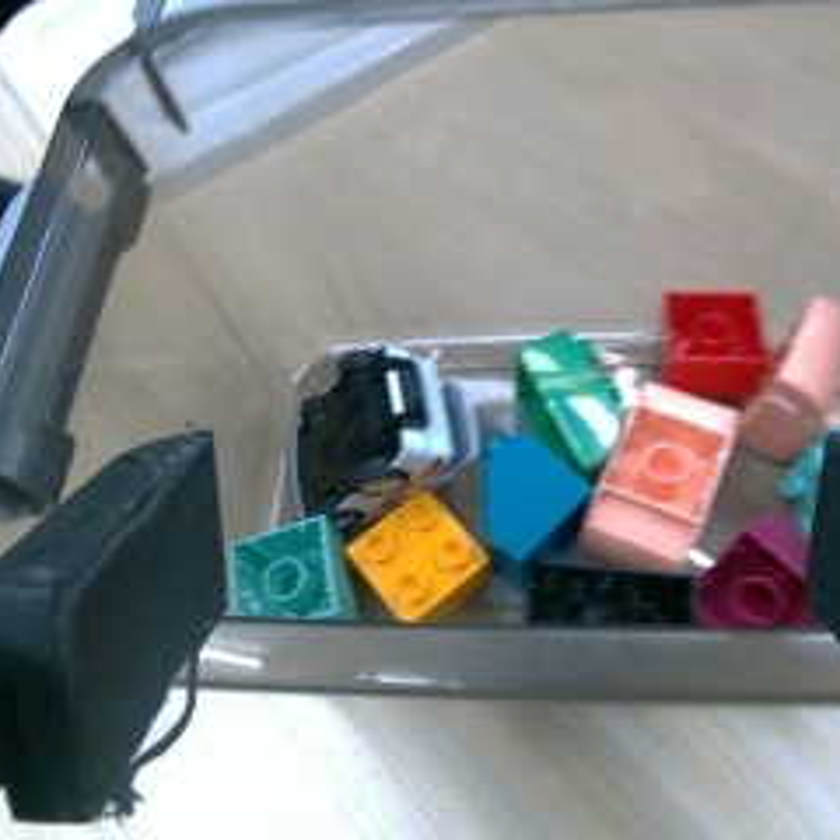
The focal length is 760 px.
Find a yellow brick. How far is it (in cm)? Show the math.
Location: (418, 558)
Endpoints: (385, 518), (455, 610)
Apparent size = sqrt((455 - 385)**2 + (610 - 518)**2) = 116 px
Actual size ~ 3.5 cm
Distance = focal length * actual size / apparent size = 760 * 3.5 / 116 = 22.9 cm
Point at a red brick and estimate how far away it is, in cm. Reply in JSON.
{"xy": [712, 337], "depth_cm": 26.0}
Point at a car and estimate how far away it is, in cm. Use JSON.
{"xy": [386, 432], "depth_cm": 21.7}
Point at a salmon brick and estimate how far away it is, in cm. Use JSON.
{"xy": [663, 474], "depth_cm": 23.4}
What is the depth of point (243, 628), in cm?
12.0
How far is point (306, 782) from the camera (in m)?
0.224
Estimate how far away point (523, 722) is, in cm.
22.7
